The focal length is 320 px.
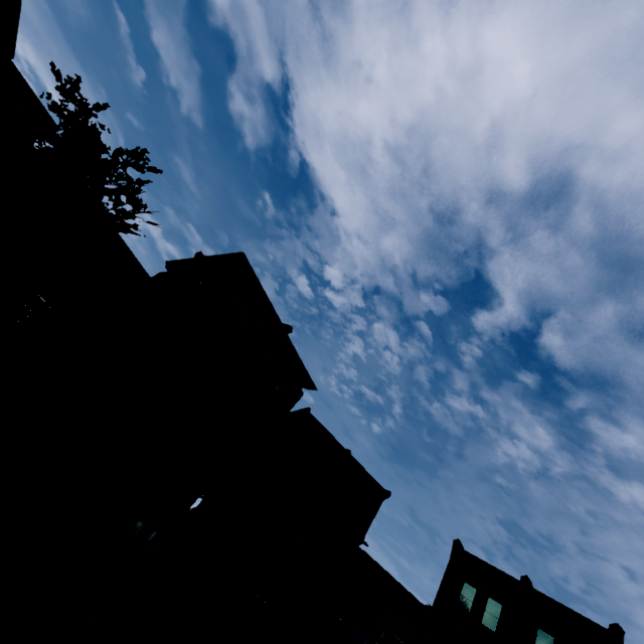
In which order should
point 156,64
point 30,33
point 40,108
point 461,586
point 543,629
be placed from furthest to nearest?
point 156,64
point 30,33
point 461,586
point 543,629
point 40,108

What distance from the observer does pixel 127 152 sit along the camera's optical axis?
338 inches

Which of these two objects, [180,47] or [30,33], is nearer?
[30,33]

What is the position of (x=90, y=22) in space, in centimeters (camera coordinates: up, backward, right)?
(5845, -6288, -4529)

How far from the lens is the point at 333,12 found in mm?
78062

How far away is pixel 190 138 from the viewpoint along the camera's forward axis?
78000 millimetres

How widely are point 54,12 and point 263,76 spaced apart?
132ft

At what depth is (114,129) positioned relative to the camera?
230 feet

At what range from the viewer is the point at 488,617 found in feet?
77.9

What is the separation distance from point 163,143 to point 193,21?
2594 centimetres

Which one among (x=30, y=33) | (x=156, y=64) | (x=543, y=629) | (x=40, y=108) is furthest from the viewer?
(x=156, y=64)

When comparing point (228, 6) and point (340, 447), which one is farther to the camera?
point (228, 6)

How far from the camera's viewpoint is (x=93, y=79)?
6588 cm

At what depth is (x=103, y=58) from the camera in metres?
65.8

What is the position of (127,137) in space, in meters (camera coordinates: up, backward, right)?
(41.14, -71.75, -43.39)

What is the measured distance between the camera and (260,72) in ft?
259

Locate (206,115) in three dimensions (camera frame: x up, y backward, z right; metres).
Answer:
(50.05, -77.94, -27.89)

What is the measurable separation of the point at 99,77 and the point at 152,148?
47.9 ft

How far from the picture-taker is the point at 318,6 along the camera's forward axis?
76750mm

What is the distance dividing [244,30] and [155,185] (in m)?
41.1

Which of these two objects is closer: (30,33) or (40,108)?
(40,108)

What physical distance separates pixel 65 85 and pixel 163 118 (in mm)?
83564

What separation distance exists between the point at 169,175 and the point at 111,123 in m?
14.2
